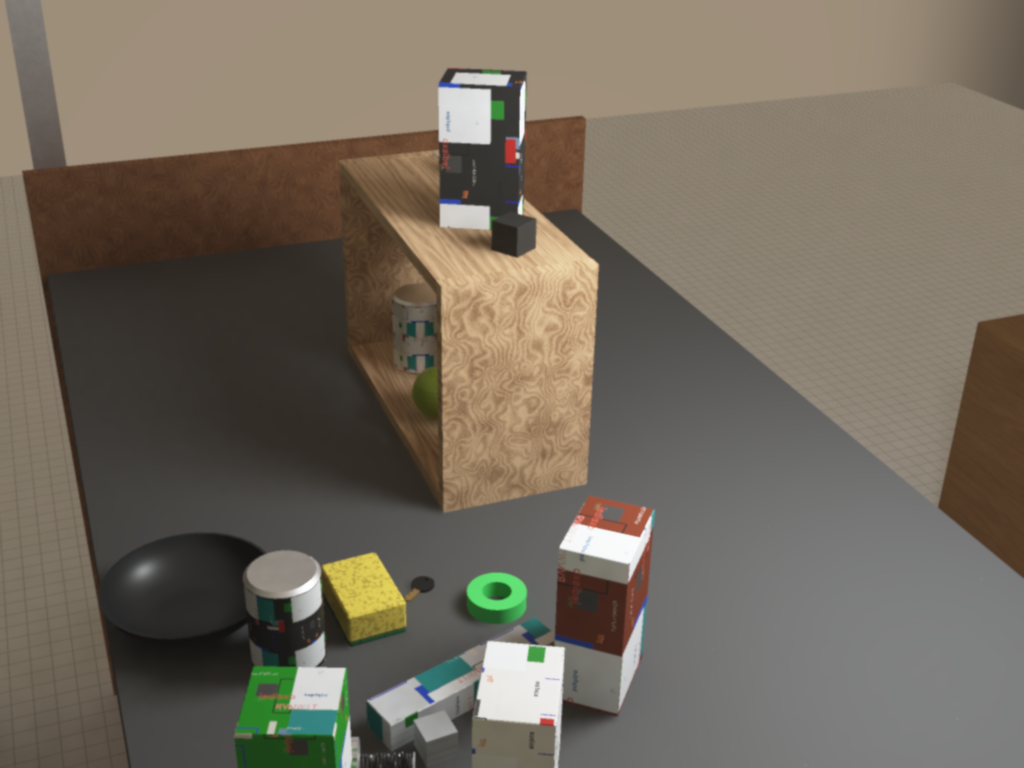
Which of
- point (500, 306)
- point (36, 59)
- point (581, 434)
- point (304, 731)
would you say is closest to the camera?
point (304, 731)

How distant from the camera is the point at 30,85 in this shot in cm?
218.7

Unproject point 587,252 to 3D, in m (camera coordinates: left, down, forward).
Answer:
(-0.132, -0.231, 2.204)

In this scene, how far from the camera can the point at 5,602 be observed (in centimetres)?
276.2

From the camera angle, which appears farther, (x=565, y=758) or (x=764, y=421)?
(x=764, y=421)

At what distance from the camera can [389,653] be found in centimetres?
126.9

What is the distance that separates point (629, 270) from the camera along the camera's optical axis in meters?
2.14

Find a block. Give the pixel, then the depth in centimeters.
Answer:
[435, 738], 112.4 centimeters

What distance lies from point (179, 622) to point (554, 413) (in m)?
0.48

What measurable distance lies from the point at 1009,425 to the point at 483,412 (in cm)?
177.4

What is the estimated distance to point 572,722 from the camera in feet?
3.90

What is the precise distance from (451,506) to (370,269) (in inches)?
17.58

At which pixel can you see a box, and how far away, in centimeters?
(481, 146), 144.9 centimeters

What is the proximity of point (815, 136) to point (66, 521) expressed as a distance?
13.308ft

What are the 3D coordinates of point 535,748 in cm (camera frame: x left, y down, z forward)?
(-1.8, 28.4, 97.9)

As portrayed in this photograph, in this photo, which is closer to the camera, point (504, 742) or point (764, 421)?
point (504, 742)

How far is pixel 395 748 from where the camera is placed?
3.778 feet

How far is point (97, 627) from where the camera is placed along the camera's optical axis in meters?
2.69

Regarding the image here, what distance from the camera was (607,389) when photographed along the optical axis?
176.5 centimetres
